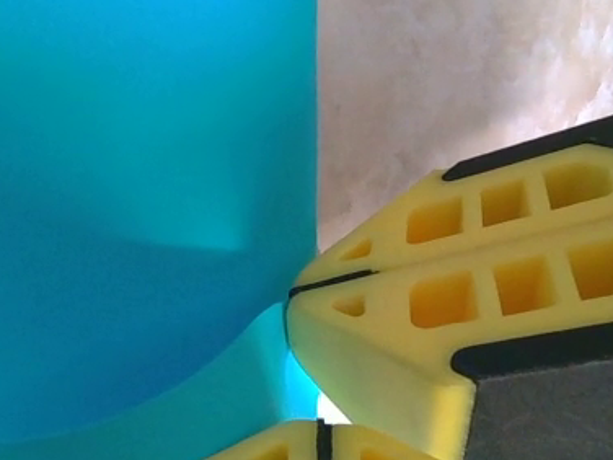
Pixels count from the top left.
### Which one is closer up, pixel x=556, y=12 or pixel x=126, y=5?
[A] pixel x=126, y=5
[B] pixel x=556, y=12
A

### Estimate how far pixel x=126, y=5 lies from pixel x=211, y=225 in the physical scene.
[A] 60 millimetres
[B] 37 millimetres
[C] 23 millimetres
B

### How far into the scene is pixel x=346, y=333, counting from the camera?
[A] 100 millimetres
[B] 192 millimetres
A

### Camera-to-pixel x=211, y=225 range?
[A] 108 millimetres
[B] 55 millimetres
A

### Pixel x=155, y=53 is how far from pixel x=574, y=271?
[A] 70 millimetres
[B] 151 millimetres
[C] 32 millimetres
A

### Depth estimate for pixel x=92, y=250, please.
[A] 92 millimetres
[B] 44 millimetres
A

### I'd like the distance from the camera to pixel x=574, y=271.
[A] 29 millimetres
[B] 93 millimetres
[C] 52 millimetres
B

